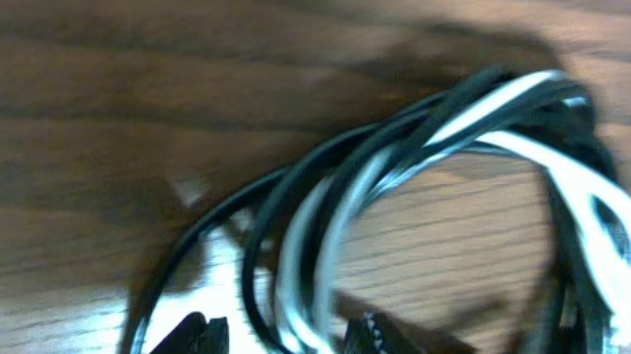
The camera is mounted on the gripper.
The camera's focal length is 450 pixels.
Estimate how far from the lens point [307, 298] is.

Roughly 10.8cm

Distance of point [144, 247] relative to point [442, 37]?

Roughly 8.5cm

From this vantage point, how far off is point [144, 247]?

Roughly 9.7cm

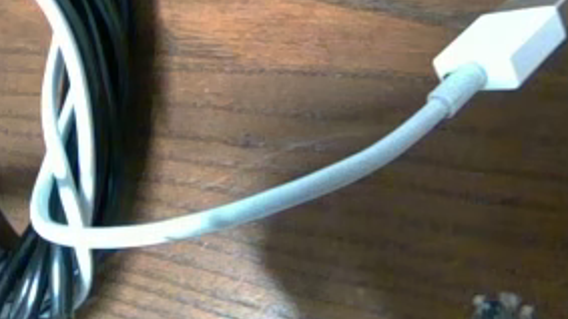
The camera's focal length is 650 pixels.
Estimate how far from the lens point [464, 39] is.

Roughly 10.1cm

Distance of point [350, 125] relative to point [9, 7]?

Roughly 9.7cm

From this vantage point, how far off is point [350, 125]?

Roughly 12.2cm

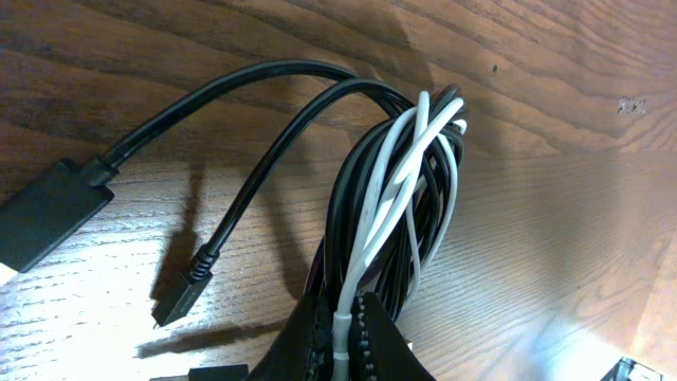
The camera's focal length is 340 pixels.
Estimate how far from the lens point [645, 297] is.

Roughly 72.9cm

Distance of point [331, 72] relative to point [645, 297]?

Roughly 93.4cm

From this vantage point, how far off is point [610, 228]?

Roughly 41.9cm

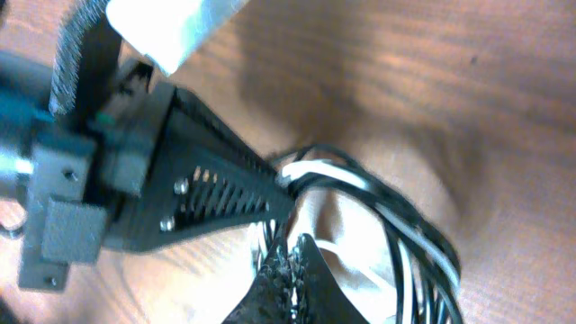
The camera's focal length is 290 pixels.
Estimate how far from the lens point [150, 112] is.

Roughly 11.3cm

Distance of point [150, 112] relative to point [480, 279]?

Roughly 19.8cm

From this vantage point, how far off is point [480, 279]?

Roughly 17.1cm

